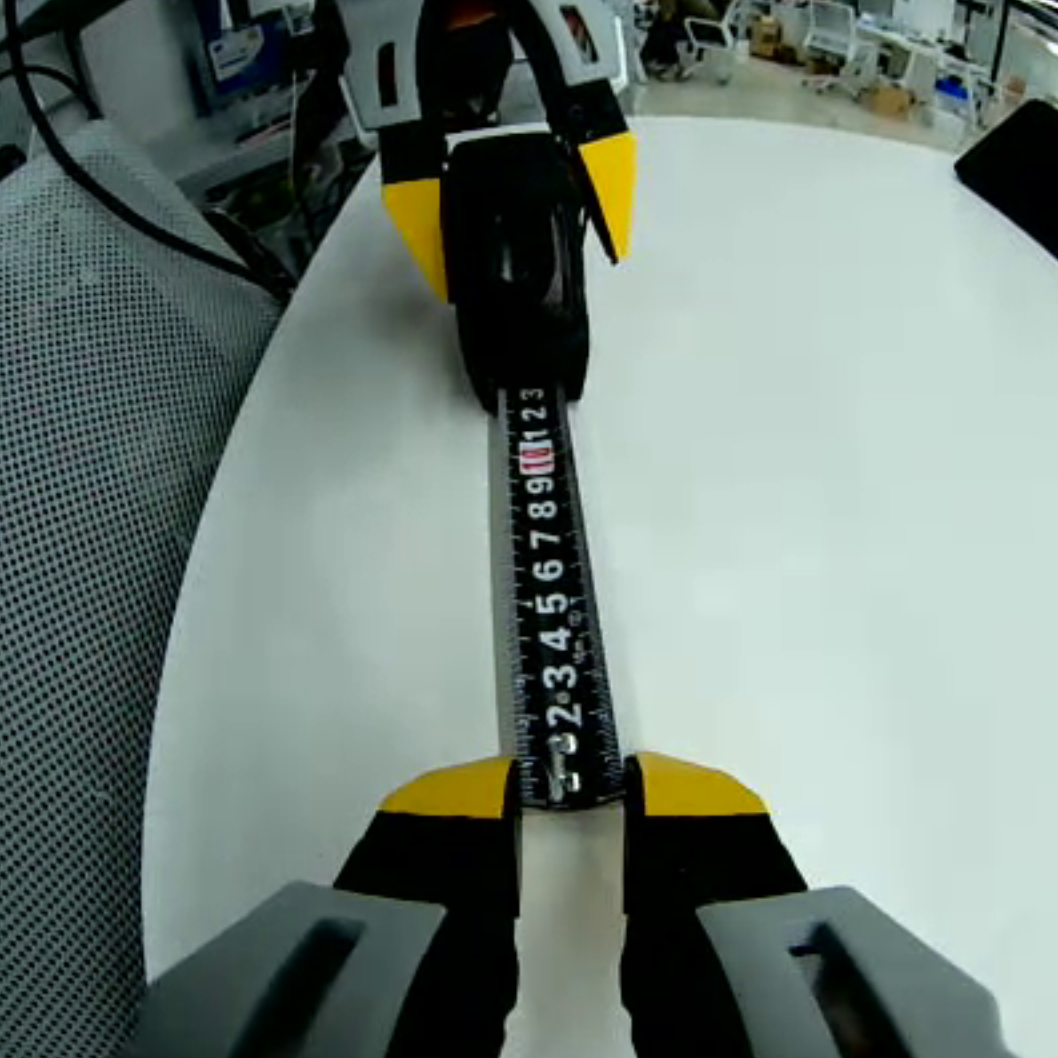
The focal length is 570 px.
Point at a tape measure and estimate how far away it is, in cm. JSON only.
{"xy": [558, 675], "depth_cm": 13.3}
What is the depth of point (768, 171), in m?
0.34
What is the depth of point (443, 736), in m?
0.14
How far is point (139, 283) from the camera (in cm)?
19.3
